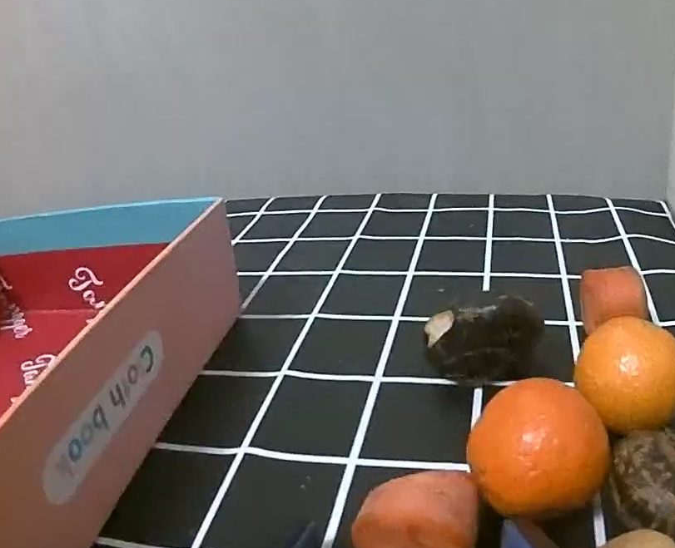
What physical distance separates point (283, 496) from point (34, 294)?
8.47 inches

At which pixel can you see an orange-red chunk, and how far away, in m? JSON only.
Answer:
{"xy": [418, 528], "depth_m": 0.132}

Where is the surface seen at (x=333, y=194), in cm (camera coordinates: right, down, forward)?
(-0.4, -6.2, 48.0)

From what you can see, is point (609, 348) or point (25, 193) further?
point (25, 193)

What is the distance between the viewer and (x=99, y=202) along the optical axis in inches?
21.54

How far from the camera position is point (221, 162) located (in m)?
0.496

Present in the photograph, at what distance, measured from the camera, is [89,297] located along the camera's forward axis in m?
0.309

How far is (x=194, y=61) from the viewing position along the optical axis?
18.37 inches

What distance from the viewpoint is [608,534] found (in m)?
0.147

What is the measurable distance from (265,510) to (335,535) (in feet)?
0.079

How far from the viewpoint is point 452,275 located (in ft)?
1.000

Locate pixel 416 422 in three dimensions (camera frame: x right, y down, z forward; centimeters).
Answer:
(2.7, 5.1, 20.5)

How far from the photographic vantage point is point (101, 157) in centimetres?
52.6

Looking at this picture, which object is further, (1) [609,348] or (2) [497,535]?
(1) [609,348]

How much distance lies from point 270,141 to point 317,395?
0.295m

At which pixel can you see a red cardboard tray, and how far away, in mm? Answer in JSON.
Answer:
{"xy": [118, 403], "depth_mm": 186}

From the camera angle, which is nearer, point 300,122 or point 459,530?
point 459,530

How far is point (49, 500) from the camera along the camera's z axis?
0.148 metres

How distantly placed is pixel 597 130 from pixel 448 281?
7.68 inches
